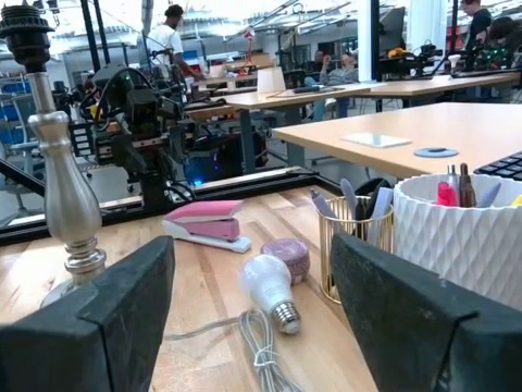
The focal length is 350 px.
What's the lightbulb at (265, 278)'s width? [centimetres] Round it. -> About 5 centimetres, judging by the image.
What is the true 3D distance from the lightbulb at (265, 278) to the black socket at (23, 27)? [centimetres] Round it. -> I get 34 centimetres.
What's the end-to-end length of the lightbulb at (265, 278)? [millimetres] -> around 82 millimetres
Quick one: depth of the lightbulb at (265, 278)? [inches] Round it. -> Around 15 inches.
